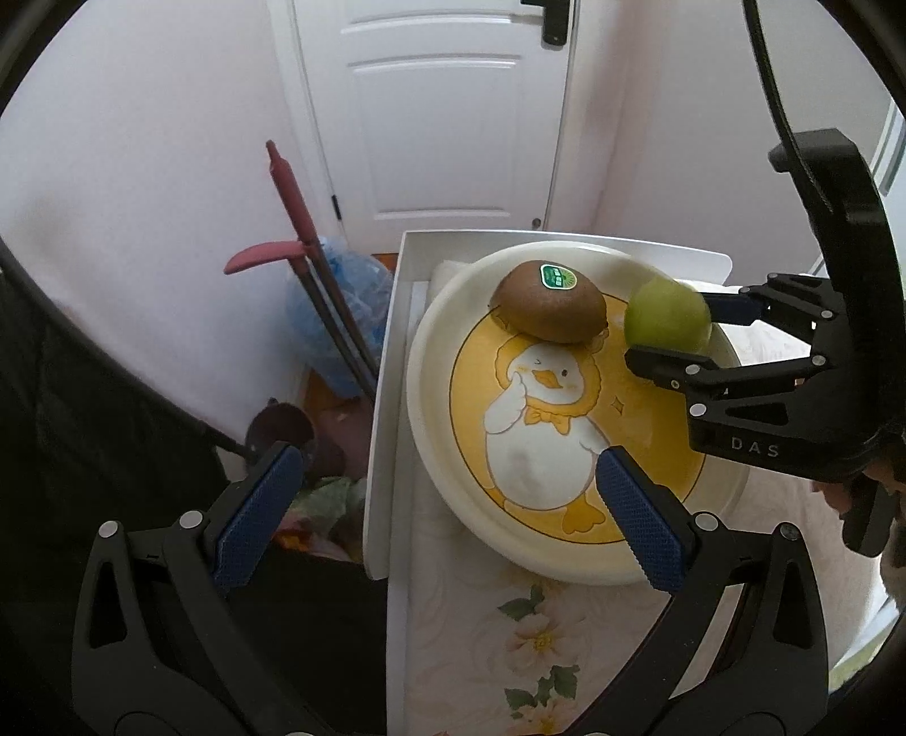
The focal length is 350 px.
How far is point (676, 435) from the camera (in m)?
0.17
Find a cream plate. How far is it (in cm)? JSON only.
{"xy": [514, 418], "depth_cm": 17.8}
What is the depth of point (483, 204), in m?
1.15
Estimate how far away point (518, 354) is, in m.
0.20
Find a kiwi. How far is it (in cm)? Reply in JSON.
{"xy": [545, 300], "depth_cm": 17.9}
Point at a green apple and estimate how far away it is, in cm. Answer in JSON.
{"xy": [668, 315], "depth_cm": 16.0}
